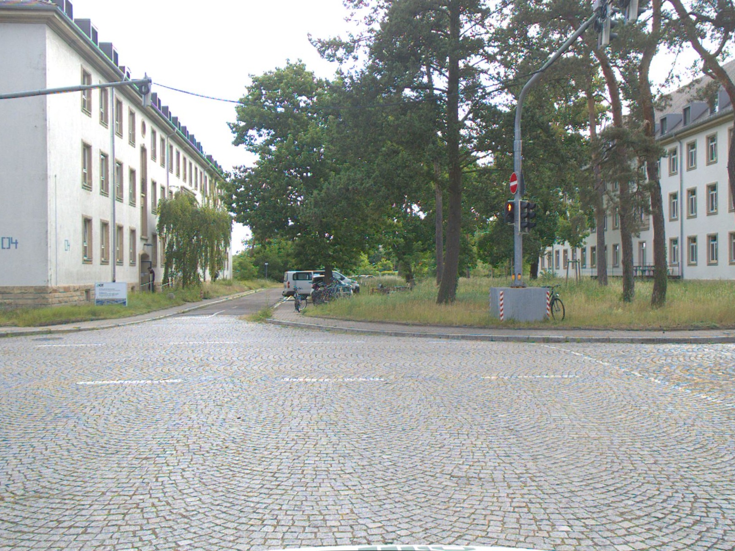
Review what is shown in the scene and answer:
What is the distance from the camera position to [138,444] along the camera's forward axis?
696cm

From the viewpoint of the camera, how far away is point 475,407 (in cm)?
881

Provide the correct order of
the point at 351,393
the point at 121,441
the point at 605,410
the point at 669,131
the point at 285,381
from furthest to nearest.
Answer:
1. the point at 669,131
2. the point at 285,381
3. the point at 351,393
4. the point at 605,410
5. the point at 121,441

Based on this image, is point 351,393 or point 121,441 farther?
point 351,393

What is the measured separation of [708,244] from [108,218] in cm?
4174

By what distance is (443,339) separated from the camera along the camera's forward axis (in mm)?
18740

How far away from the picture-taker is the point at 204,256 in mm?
50293

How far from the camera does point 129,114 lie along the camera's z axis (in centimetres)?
4458

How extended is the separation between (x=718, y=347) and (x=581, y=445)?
10178 mm

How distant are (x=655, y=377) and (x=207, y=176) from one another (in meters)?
69.0

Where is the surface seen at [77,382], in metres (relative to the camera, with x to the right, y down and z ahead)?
(-4.31, 1.51, 11.09)

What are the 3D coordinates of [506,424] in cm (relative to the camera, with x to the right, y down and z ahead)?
(146, 149, 774)

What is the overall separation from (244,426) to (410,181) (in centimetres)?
1843

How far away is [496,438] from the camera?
7086 mm

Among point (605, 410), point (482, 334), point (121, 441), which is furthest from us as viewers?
point (482, 334)

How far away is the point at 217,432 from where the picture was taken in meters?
7.37

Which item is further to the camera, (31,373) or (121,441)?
(31,373)

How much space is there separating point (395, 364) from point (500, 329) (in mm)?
8188

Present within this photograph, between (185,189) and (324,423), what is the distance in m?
56.8

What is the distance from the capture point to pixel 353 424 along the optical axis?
25.8 feet

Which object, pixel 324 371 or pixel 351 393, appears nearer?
pixel 351 393

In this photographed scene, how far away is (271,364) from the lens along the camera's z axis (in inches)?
508

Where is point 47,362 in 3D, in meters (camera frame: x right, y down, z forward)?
(-5.87, 1.52, 13.70)
